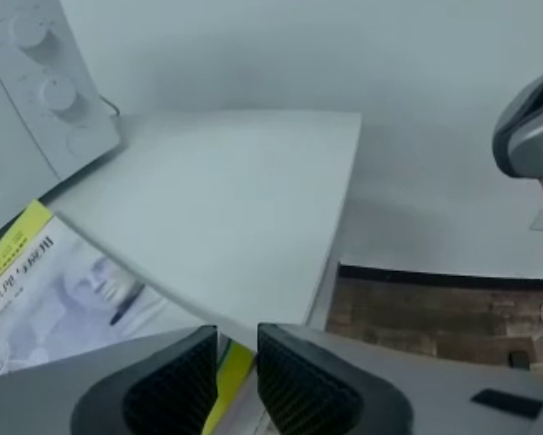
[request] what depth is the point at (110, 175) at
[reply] Close to 265mm.
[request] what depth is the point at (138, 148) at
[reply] Close to 307mm.
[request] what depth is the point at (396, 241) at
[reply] Close to 837mm.
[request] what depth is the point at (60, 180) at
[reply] Close to 236mm.
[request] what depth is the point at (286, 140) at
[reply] Close to 270mm.
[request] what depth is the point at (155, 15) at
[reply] Close to 448mm.
